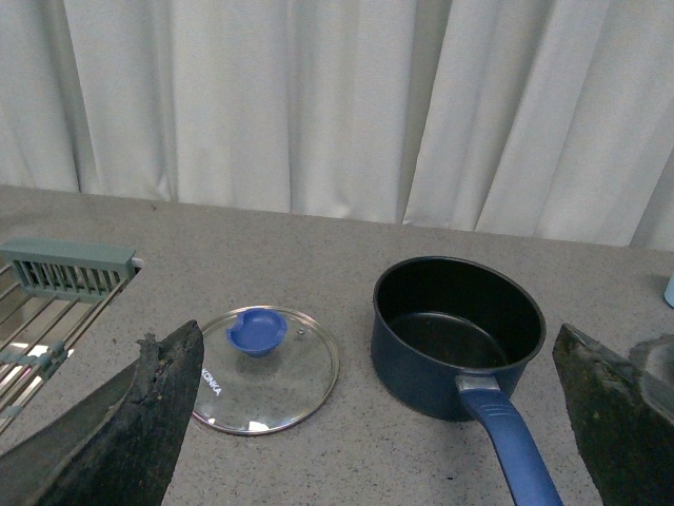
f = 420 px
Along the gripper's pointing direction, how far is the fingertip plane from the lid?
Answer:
22.0 cm forward.
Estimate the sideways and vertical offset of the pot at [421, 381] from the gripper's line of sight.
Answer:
6.6 cm to the right and 21.7 cm down.
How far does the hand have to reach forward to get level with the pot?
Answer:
19.3 cm along the approach axis.
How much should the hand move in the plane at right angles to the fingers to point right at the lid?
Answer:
Correction is 4.0 cm to the left and 25.8 cm down.
